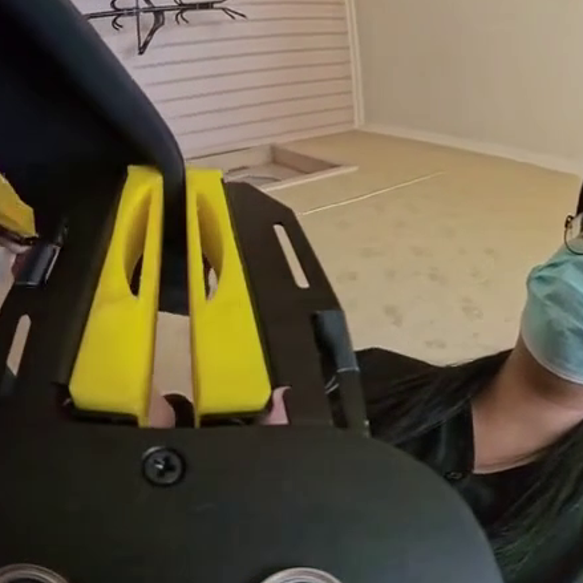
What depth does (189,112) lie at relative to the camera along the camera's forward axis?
2.245 metres

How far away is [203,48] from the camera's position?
6.765ft

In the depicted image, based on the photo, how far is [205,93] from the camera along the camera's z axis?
2.231 m

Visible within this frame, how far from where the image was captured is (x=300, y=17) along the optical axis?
2314mm

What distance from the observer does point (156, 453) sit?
0.184 feet

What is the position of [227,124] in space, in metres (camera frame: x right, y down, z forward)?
(-0.420, -1.167, 2.422)

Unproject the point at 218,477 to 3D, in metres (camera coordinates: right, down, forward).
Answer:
(-0.009, 0.029, 0.056)

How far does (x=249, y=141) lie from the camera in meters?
2.573

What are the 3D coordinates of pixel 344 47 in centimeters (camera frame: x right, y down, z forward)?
(54.5, -192.0, 264.2)

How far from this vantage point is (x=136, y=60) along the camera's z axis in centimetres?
187.1

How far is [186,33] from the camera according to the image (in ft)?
6.395

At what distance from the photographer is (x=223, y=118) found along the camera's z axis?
2388mm
